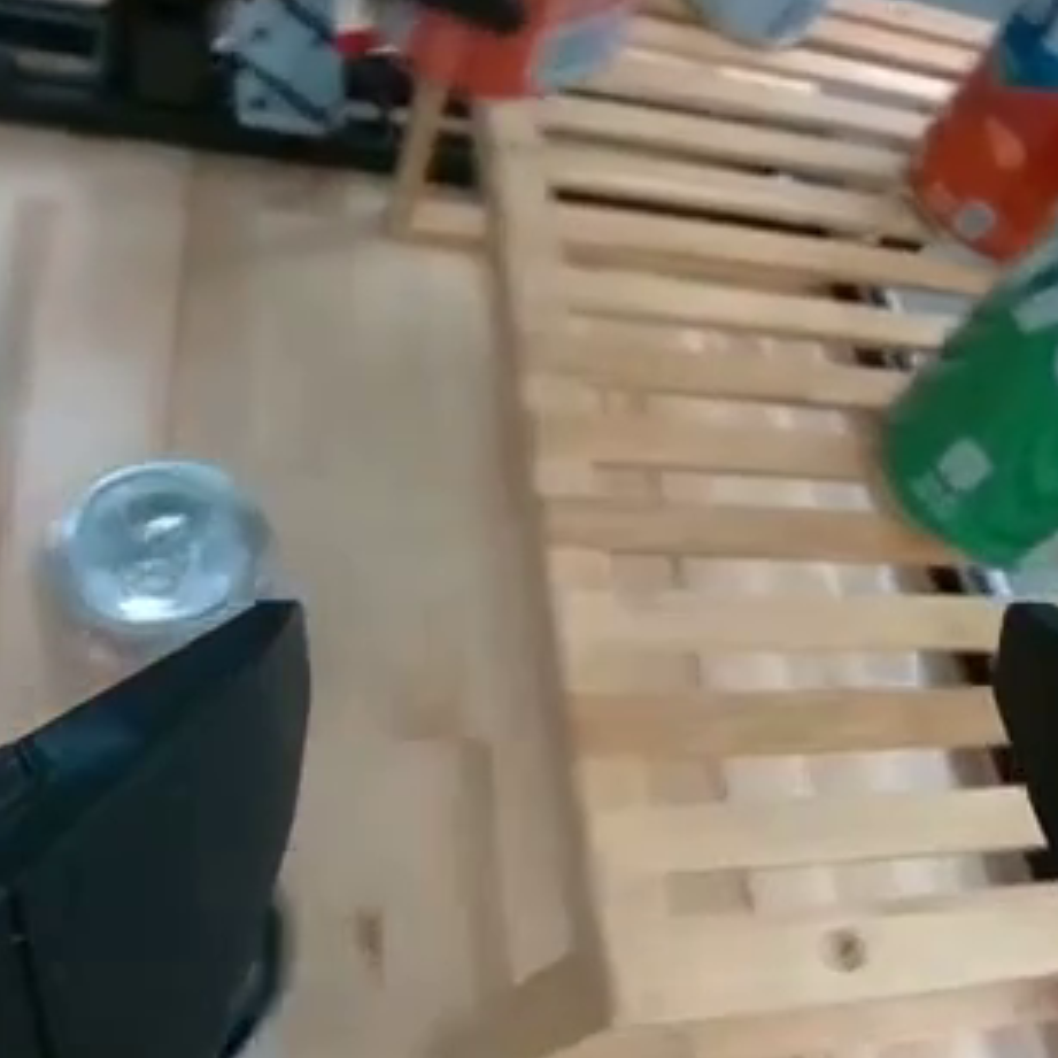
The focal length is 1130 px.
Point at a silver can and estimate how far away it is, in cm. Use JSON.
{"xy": [160, 542], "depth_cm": 29.8}
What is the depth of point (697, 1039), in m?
0.234
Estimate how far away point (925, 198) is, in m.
0.393
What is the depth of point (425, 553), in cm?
46.1
